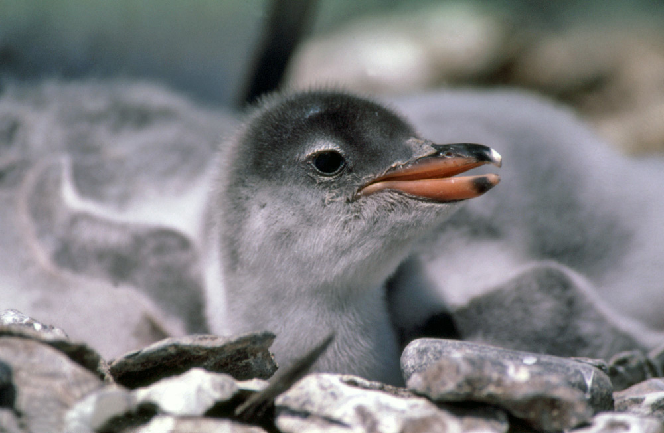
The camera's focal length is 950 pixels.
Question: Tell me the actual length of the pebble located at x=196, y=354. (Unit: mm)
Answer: Around 44 millimeters, longest side.

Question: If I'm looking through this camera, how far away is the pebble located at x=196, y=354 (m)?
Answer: About 0.256 meters from the camera.

